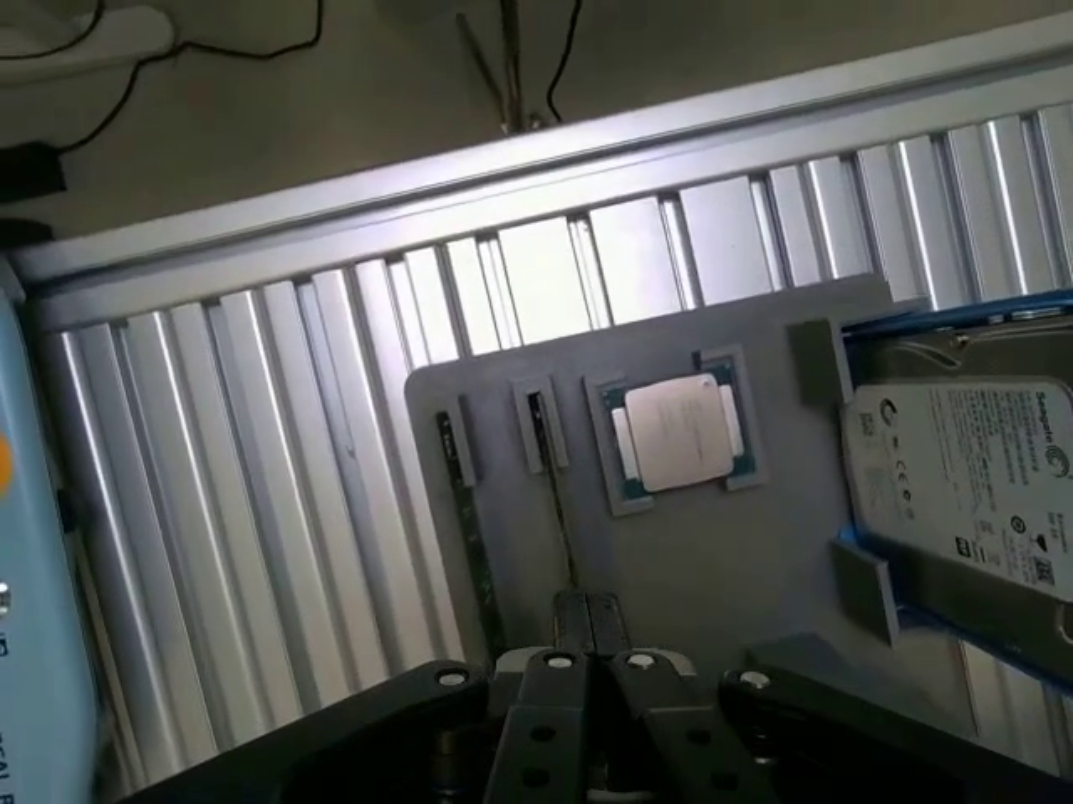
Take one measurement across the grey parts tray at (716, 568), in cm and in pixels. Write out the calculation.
True span: about 17.1 cm
Opposite edges: (450, 581), (849, 505)
Span in the image = sqrt((849 - 450)^2 + (581 - 505)^2) = 406 px
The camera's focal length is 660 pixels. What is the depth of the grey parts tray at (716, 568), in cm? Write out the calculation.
Distance from the camera = focal length * true span / span in the image = 660 * 17.1 / 406 = 27.8 cm
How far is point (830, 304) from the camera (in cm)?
27.4
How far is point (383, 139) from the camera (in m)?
1.122
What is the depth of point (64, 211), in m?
1.129
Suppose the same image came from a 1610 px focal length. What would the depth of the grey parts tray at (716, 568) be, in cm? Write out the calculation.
Distance from the camera = focal length * true span / span in the image = 1610 * 17.1 / 406 = 67.8 cm
